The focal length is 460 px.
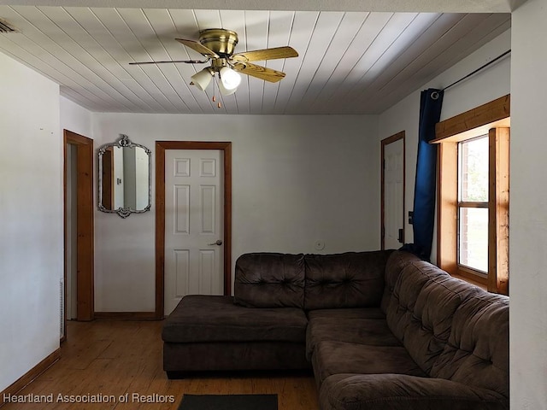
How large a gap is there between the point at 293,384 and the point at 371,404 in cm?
169

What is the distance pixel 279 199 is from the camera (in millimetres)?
5215

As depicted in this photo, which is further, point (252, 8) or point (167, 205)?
point (167, 205)

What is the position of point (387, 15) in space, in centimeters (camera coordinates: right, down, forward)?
(58, -96, 233)

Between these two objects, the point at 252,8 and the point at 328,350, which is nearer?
the point at 252,8

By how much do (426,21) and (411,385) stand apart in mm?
1794

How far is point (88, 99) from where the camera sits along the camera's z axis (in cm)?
438

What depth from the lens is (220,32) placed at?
250 cm

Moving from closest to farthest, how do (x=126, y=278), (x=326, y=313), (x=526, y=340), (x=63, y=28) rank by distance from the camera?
(x=526, y=340) → (x=63, y=28) → (x=326, y=313) → (x=126, y=278)

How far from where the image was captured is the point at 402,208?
4.38 m

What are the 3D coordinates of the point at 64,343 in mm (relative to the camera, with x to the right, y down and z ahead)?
(-1957, 1300, 4289)

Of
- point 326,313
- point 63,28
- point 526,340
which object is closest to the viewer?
point 526,340

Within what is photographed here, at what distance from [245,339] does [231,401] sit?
1.55 ft

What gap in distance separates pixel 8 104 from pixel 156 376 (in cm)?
224

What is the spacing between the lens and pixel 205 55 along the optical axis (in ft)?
8.45

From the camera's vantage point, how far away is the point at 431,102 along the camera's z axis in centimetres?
341

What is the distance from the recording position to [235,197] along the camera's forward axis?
17.0 feet

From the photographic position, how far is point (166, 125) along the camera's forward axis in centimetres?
512

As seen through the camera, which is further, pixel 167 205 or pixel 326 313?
pixel 167 205

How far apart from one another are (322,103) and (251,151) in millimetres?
1044

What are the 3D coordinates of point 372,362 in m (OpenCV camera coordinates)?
(0.58, 0.92, 2.67)

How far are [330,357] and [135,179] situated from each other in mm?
3250

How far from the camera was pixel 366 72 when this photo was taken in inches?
135
